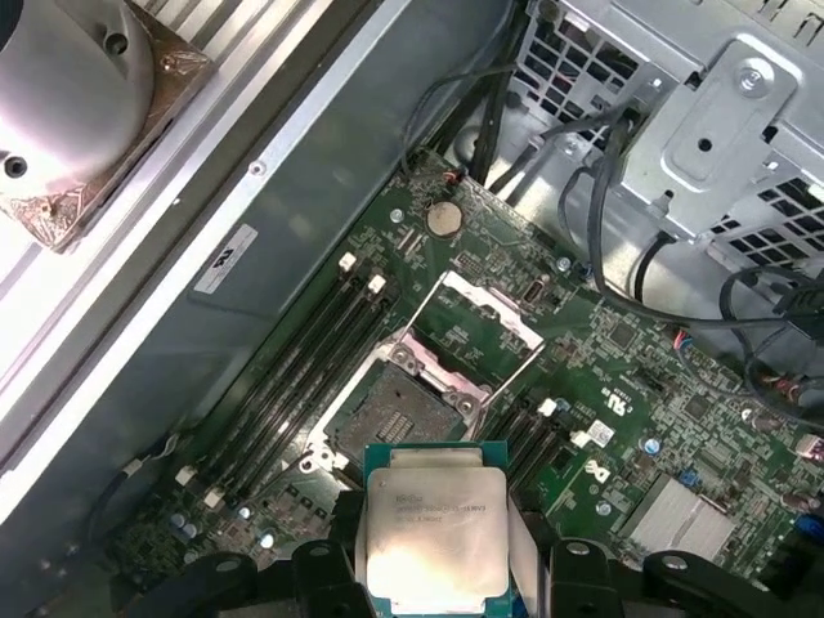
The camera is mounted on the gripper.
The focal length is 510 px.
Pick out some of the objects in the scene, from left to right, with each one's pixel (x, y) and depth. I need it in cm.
1. black cable: [93, 519], 24.0 cm
2. black RAM slot: [277, 412], 29.0 cm
3. black RAM slot: [300, 343], 29.5 cm
4. black RAM slot: [346, 352], 29.2 cm
5. black cable: [407, 131], 26.6 cm
6. green motherboard: [443, 314], 29.7 cm
7. black cable: [482, 161], 31.1 cm
8. black RAM slot: [541, 456], 28.2 cm
9. black cable: [564, 224], 30.8 cm
10. black cable: [608, 117], 26.8 cm
11. black cable: [609, 164], 23.0 cm
12. black cable: [662, 240], 30.1 cm
13. black cable: [774, 402], 27.9 cm

